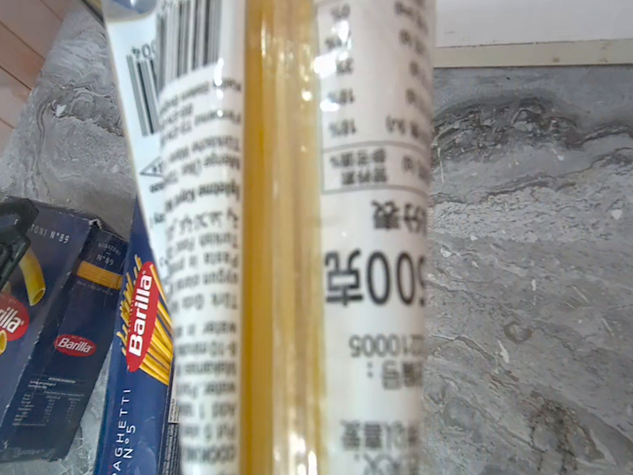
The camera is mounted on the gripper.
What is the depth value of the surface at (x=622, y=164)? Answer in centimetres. Looks like 26.6cm.
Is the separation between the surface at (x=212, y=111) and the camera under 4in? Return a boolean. true
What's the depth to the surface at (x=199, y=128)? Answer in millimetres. Its depth is about 65mm.
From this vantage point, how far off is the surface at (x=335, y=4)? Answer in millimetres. 65mm, roughly.
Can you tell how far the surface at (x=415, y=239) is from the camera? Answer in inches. 2.5in.
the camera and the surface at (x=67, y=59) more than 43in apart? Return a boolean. false
